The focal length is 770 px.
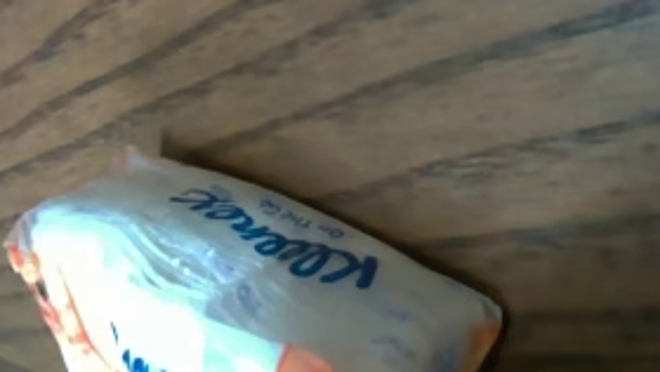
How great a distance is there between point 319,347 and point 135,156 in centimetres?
4.6

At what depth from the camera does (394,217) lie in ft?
0.276

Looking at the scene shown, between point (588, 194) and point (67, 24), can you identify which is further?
point (67, 24)

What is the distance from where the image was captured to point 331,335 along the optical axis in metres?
0.068

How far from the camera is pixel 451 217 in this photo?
8.0 centimetres

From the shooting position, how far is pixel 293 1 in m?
0.082

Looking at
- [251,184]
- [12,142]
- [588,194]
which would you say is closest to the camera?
[588,194]

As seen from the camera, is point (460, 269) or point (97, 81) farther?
point (97, 81)

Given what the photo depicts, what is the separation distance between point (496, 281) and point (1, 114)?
9.2 cm

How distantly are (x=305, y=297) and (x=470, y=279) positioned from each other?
0.020 m

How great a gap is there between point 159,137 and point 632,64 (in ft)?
0.210

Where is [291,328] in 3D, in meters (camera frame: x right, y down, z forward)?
(-0.003, 0.013, 0.068)

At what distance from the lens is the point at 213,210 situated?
0.085 meters

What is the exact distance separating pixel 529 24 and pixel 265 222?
0.111ft

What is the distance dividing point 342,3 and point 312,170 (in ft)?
0.066

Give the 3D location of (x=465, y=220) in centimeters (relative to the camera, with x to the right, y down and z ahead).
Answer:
(1.4, 0.4, 7.9)

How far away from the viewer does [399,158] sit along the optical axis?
0.267 feet

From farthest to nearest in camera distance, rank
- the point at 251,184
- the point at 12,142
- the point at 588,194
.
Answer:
the point at 12,142, the point at 251,184, the point at 588,194

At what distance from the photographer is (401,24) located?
75mm

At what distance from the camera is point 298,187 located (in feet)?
0.302

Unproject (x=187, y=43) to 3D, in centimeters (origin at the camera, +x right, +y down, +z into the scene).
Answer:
(-1.7, -1.7, 9.5)

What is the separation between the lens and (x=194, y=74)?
0.096 metres

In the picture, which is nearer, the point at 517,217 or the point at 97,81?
the point at 517,217
